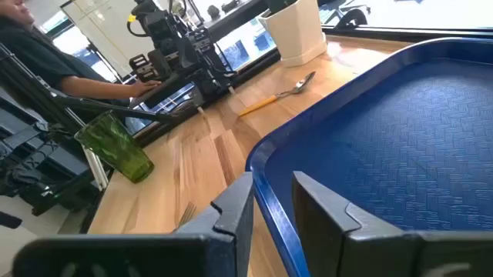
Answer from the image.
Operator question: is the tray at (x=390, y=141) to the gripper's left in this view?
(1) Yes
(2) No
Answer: 2
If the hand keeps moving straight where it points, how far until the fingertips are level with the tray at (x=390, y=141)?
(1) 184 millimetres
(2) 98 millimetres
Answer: 1
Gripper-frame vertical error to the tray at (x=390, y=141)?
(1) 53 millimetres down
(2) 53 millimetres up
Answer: 1
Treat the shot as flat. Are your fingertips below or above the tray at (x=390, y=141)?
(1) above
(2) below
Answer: 2
